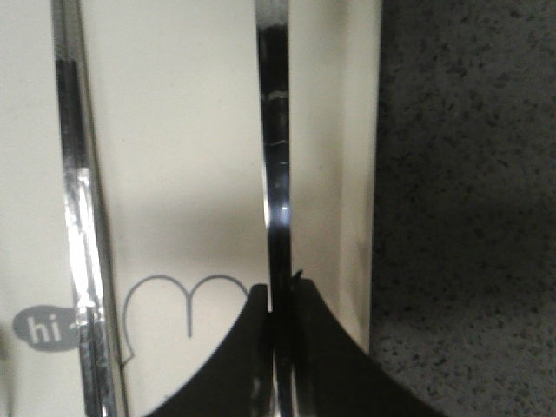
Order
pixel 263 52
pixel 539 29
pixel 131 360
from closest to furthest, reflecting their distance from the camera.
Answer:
pixel 263 52 → pixel 539 29 → pixel 131 360

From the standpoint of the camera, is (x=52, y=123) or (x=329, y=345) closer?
(x=329, y=345)

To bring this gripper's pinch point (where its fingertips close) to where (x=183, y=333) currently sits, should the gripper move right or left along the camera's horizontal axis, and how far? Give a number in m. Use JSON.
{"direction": "left", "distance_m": 0.037}

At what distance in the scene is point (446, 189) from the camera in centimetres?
14.6

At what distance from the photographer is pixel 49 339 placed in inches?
6.37

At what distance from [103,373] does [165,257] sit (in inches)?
2.03

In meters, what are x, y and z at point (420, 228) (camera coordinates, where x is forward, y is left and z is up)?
(0.149, -0.051, -0.010)

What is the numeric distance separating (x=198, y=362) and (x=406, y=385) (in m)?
0.077

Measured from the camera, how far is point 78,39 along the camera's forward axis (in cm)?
14.4

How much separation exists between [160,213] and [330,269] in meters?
0.064

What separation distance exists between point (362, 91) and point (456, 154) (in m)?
0.038

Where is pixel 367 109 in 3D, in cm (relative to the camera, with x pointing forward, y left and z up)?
(14.1, -3.1, 3.0)

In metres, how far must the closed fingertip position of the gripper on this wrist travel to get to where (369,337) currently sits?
0.054

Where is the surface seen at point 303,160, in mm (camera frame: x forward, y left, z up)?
(146, -10, 13)

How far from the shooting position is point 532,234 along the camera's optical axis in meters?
0.147

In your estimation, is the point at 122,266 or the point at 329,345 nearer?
the point at 329,345

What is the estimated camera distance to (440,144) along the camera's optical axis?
0.144 meters

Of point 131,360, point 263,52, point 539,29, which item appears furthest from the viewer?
point 131,360

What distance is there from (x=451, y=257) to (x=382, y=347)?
4.1 cm

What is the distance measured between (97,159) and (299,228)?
0.075m

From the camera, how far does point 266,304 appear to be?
10.0cm

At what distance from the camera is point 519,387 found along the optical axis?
0.156m

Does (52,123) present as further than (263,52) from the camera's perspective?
Yes

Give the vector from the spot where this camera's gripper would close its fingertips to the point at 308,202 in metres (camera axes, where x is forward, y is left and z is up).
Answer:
(0.032, -0.009, 0.030)

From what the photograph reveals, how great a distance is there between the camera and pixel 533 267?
0.489 feet

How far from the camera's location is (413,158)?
0.145 m

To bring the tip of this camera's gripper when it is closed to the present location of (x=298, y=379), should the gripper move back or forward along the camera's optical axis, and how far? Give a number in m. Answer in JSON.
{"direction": "back", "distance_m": 0.038}
